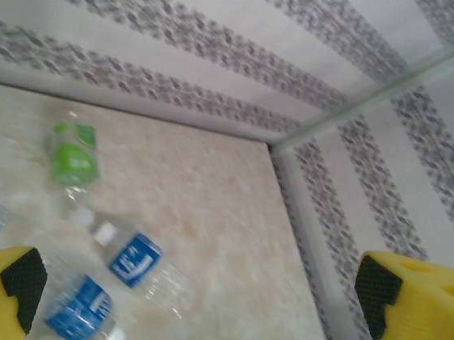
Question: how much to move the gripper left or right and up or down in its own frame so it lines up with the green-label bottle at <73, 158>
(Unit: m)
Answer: 0.166 m left, then 0.123 m down.

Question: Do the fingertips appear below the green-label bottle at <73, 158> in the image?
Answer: Yes.

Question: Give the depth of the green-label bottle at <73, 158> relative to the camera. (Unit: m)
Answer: 0.418 m.

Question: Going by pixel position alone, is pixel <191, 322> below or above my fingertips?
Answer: Below.

